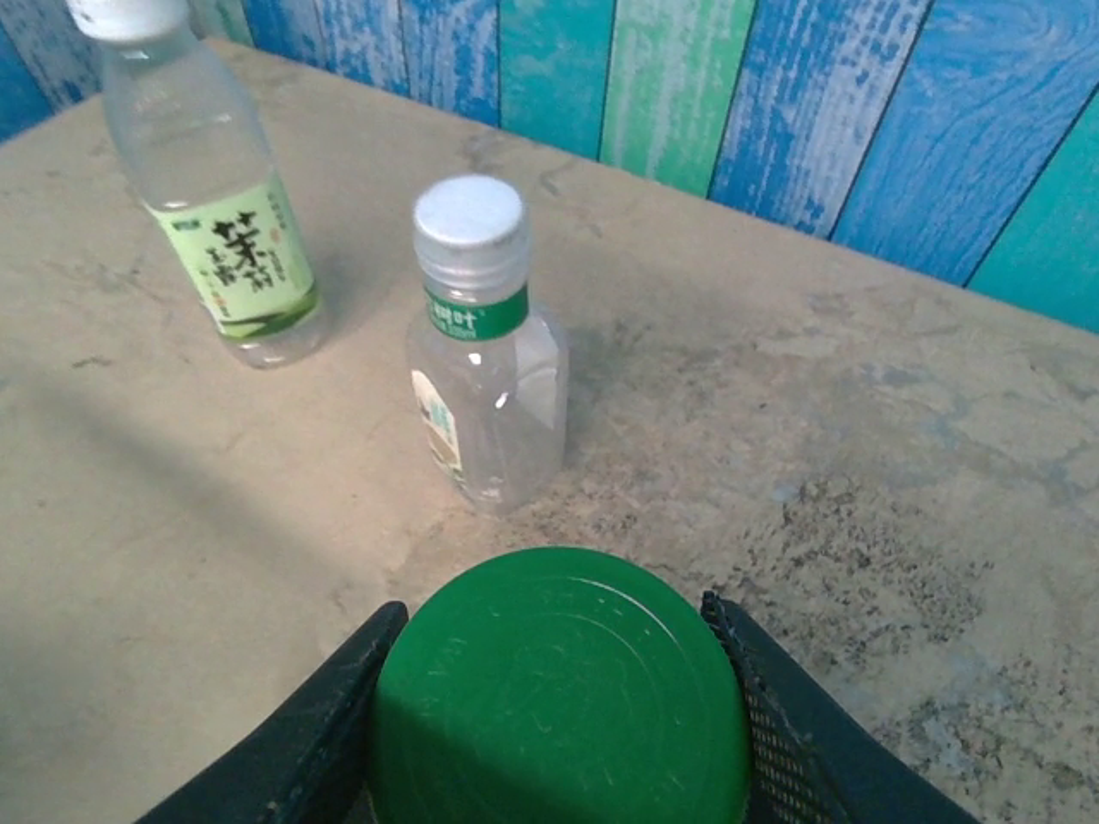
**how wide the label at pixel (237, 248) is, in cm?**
5.5 cm

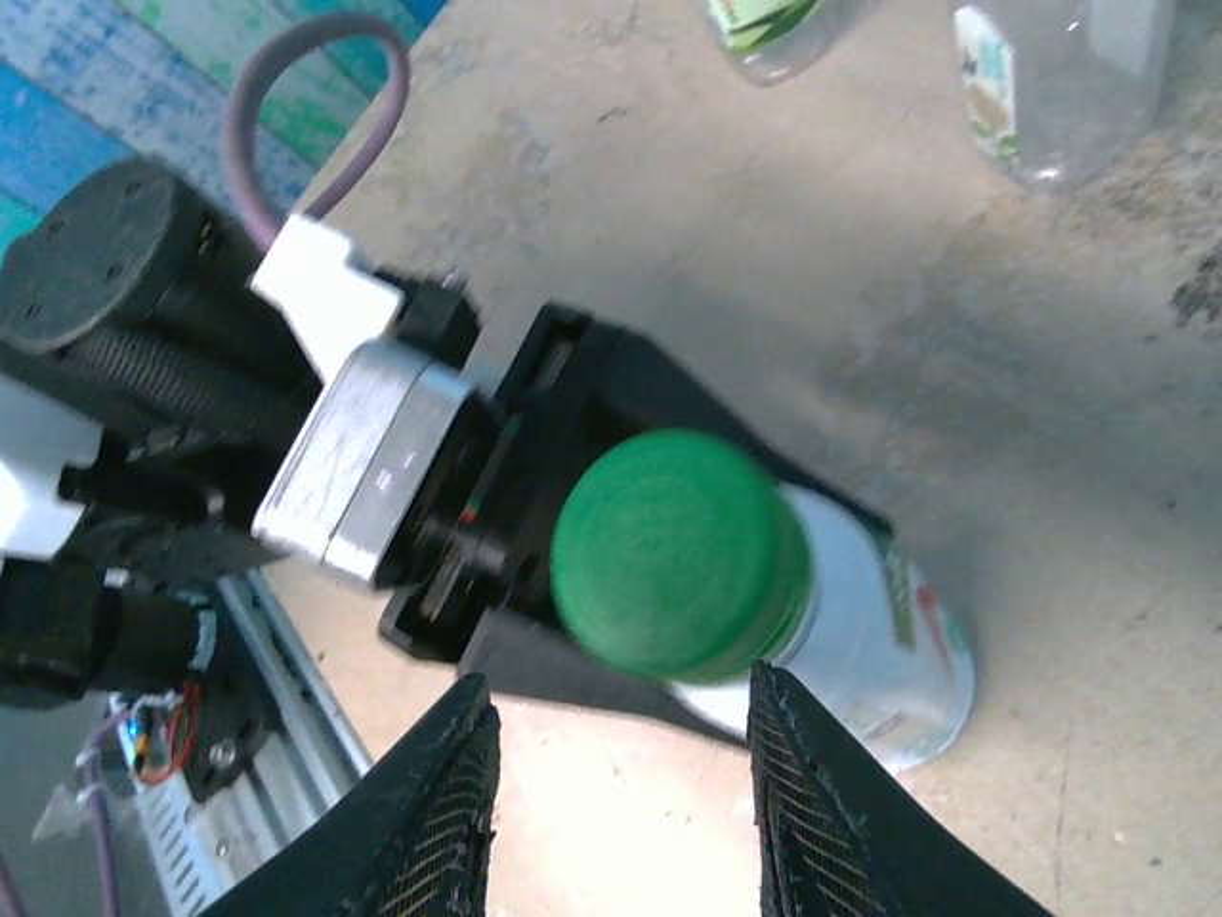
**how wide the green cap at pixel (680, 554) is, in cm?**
4.1 cm

